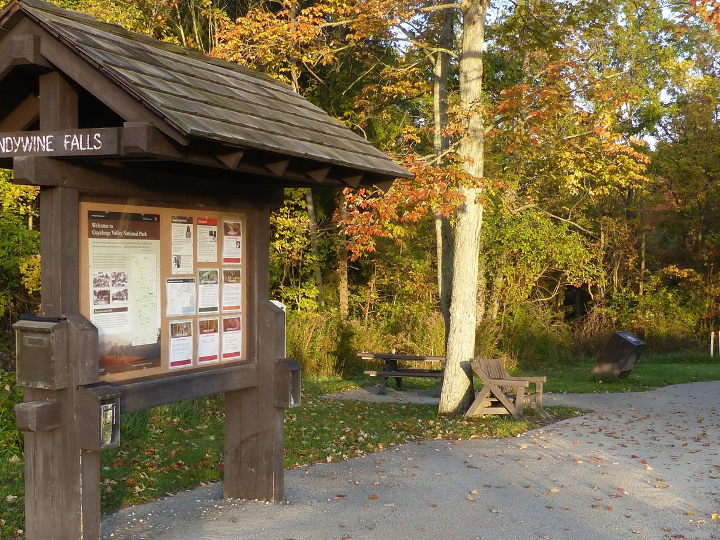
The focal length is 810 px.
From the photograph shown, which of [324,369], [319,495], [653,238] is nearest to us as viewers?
[319,495]

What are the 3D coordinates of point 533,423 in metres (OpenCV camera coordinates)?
(2.45, 2.18, 11.49)

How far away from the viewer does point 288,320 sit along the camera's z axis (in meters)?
19.6

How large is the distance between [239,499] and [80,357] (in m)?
2.47

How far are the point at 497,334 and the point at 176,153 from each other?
18.8 metres

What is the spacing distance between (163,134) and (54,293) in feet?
3.76

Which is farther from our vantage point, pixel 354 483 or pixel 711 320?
pixel 711 320

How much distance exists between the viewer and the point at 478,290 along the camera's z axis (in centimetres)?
2436

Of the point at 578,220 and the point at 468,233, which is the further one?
the point at 578,220

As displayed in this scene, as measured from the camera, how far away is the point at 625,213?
3163cm

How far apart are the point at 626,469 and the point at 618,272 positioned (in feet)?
75.9

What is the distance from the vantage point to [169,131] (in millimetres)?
4327

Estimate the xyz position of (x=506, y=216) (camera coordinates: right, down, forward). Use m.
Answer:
(4.41, -1.59, 24.41)

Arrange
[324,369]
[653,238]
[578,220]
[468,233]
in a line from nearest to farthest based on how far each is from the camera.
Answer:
[468,233] → [324,369] → [578,220] → [653,238]

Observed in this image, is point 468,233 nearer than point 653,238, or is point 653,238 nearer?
point 468,233

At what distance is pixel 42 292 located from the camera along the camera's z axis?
4.82 metres

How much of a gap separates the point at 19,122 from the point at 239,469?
10.3 feet

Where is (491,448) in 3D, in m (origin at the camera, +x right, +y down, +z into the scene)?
(1.55, 2.10, 9.54)

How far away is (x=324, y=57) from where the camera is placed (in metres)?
13.8

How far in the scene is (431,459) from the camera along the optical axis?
8753 mm

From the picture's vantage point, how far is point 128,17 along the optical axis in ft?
63.3

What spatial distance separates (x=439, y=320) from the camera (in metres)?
21.0

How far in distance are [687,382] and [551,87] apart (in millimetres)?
9586
